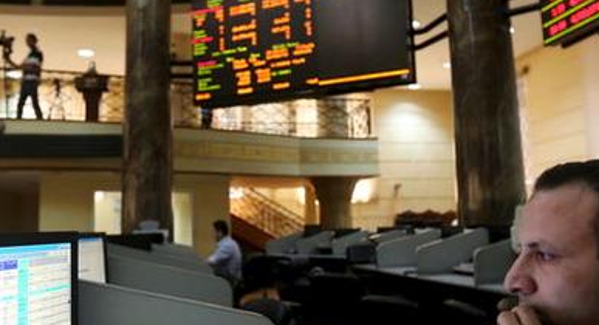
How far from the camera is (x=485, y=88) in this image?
18.8ft

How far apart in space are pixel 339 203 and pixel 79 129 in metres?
6.36

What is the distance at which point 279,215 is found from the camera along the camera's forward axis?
1592 centimetres

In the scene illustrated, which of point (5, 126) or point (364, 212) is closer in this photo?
point (5, 126)

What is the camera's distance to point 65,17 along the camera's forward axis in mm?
11121

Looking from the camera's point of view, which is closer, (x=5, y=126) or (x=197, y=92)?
(x=197, y=92)

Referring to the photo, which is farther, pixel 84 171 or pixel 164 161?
pixel 84 171

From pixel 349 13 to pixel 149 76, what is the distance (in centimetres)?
265

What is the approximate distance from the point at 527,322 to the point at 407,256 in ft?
17.8

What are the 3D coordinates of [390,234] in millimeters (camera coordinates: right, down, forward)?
(1113, 870, 7812)

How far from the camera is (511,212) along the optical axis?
569 centimetres

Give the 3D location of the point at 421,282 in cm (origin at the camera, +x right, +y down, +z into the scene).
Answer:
(101, 98, 530)

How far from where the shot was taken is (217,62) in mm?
7012

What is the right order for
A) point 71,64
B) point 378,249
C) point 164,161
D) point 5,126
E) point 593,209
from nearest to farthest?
point 593,209
point 378,249
point 164,161
point 5,126
point 71,64

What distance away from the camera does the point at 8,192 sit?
11.5 metres

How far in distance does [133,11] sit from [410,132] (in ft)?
31.8

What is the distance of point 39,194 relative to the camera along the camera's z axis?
10983mm

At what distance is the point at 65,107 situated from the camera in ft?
40.1

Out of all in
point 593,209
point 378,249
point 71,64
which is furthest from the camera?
point 71,64

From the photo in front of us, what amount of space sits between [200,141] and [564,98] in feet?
21.3

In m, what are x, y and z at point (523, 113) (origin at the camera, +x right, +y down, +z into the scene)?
(4.59, -1.02, 12.98)

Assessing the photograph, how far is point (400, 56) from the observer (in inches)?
244

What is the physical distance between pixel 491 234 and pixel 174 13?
7.07 m
